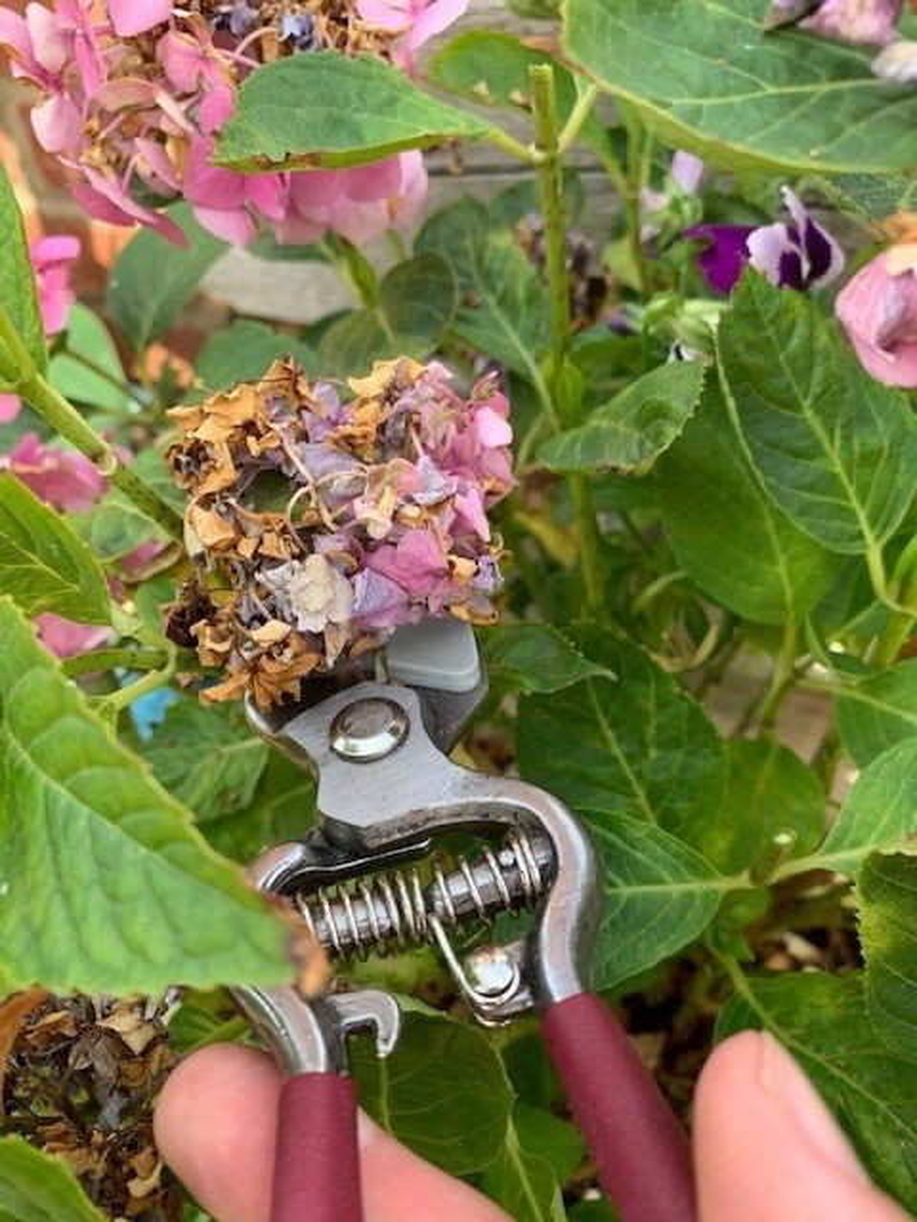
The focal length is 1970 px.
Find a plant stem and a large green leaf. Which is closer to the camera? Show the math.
Plant stem: pixel (560, 312), depth ≈ 56.3 cm
Large green leaf: pixel (335, 115), depth ≈ 48.5 cm
Comparison: 48.5 < 56.3
Closer: large green leaf
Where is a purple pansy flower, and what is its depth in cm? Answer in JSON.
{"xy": [770, 251], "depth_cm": 55.9}
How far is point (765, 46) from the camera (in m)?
0.489
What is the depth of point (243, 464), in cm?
47.1
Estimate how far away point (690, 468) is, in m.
0.579
